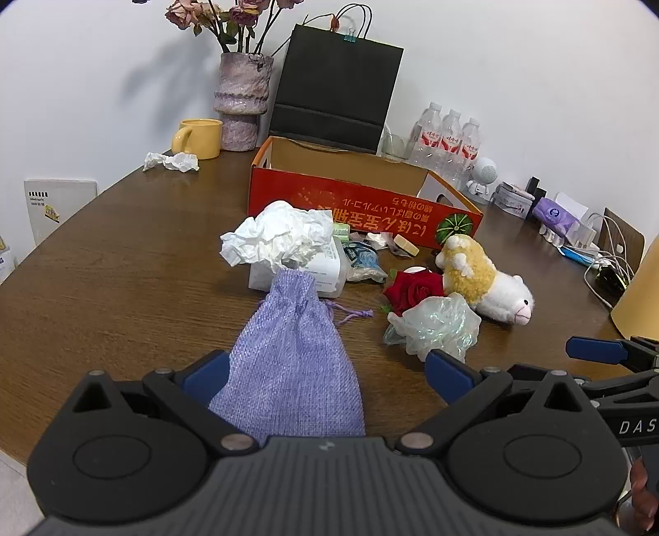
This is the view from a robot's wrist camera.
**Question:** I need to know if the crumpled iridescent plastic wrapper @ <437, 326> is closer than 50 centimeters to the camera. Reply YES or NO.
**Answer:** YES

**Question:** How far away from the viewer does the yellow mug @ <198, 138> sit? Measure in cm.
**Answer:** Maybe 54.6 centimeters.

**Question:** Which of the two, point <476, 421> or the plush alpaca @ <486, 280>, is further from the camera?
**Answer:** The plush alpaca @ <486, 280> is farther.

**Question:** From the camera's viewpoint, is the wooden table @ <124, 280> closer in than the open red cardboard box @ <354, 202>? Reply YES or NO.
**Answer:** YES

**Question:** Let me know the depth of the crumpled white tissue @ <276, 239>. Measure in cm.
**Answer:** Depth: 22.4 centimeters.

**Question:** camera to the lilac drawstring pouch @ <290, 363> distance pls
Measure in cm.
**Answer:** About 19.6 centimeters.

